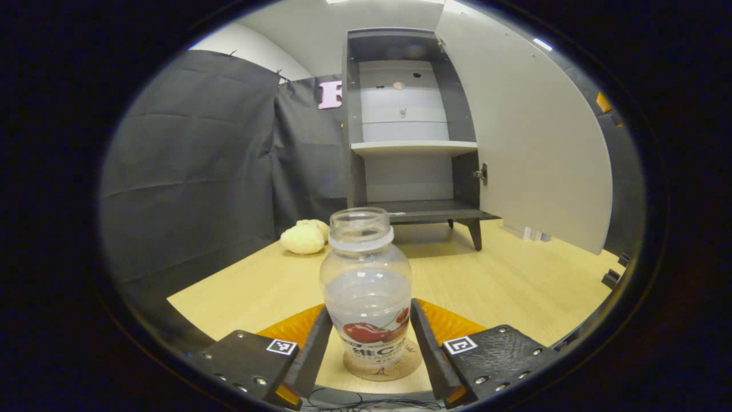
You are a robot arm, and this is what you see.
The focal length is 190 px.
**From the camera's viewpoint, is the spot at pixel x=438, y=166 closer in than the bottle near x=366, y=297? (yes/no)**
no

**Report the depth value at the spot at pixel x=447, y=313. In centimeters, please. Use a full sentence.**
Looking through the camera, the spot at pixel x=447, y=313 is about 10.7 cm away.

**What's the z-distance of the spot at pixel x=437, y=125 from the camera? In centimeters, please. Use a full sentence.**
The camera is separated from the spot at pixel x=437, y=125 by 69.6 cm.

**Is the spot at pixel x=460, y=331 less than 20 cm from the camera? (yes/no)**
yes

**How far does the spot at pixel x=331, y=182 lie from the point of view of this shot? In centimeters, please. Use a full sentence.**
The distance between the lens and the spot at pixel x=331, y=182 is 90.2 cm.

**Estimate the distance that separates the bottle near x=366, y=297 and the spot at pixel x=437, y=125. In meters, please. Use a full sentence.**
Measured point to point, the bottle near x=366, y=297 and the spot at pixel x=437, y=125 are 0.832 m apart.

